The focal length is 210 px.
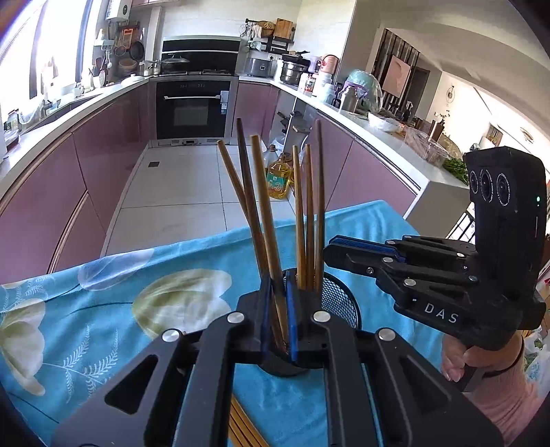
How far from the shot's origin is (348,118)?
0.86 meters

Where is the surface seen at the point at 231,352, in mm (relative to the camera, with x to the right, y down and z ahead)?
(-16, 47, 65)

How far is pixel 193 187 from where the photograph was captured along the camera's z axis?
5.191 ft

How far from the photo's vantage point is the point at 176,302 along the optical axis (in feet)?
0.74

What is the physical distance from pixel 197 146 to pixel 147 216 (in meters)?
1.17

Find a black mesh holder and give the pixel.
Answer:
[342, 304]

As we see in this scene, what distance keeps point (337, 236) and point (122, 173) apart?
165.2cm

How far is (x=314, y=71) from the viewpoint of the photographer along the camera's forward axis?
146.2cm

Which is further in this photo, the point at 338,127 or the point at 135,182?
the point at 135,182

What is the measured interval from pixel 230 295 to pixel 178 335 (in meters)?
0.19

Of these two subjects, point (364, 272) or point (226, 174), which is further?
point (226, 174)

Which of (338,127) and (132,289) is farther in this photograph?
(338,127)

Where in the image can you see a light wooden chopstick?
[265,206]

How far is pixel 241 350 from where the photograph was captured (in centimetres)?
6.7

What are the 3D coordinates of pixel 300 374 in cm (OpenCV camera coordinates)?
(2.7, 17.1, 19.2)

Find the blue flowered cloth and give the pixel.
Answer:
[103, 309]

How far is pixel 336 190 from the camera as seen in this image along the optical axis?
1046mm

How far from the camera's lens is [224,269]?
276 millimetres

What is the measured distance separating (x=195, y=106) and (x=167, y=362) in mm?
2283

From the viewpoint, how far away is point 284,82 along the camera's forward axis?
5.771 ft
